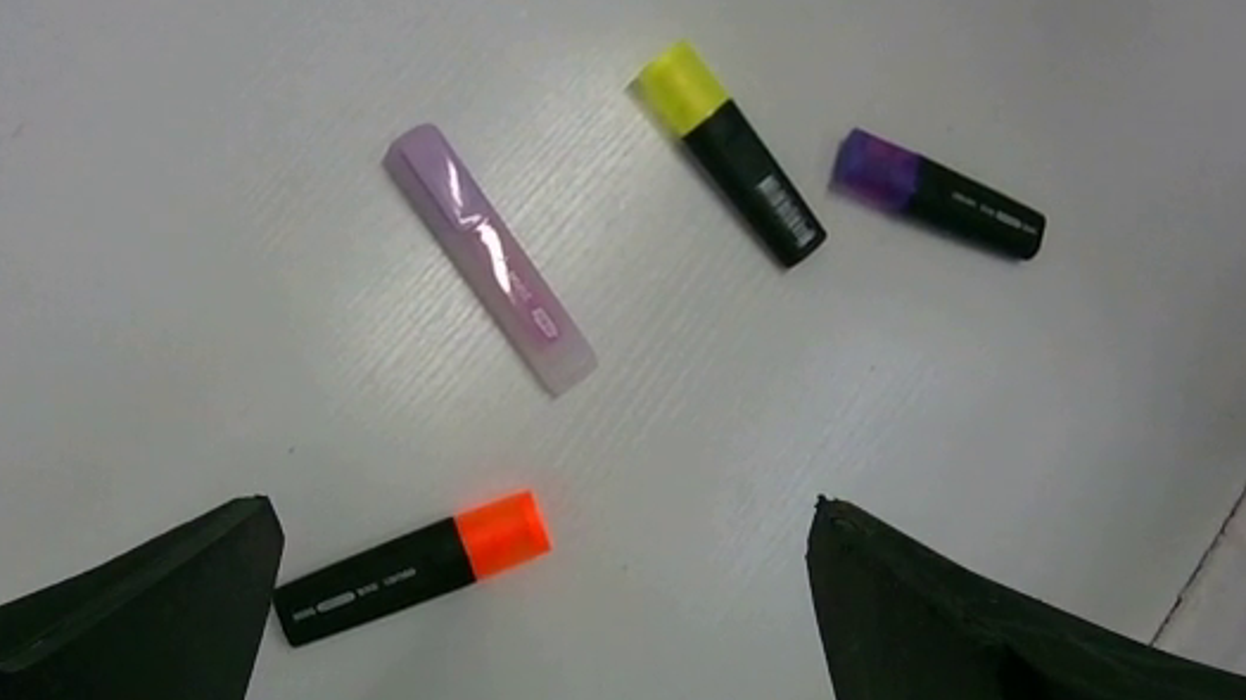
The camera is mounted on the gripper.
Operator: Would pushing the orange-capped highlighter seen at (414, 568) away from the yellow-capped highlighter seen at (729, 150) send it rightward in this image?
A. yes
B. no
Robot: B
Operator: A hand reaching in from which edge of the photo is less likely to knock the purple-capped highlighter seen at (941, 198), left or right?
A. left
B. right
Robot: A
Operator: For an observer opposite the camera and looking at it, does the yellow-capped highlighter seen at (729, 150) appear to the right of the purple-capped highlighter seen at (941, 198)?
A. no
B. yes
Robot: B
Operator: Which border of the frame, left or right, lies furthest from the orange-capped highlighter seen at (414, 568)?
A. left
B. right
Robot: B
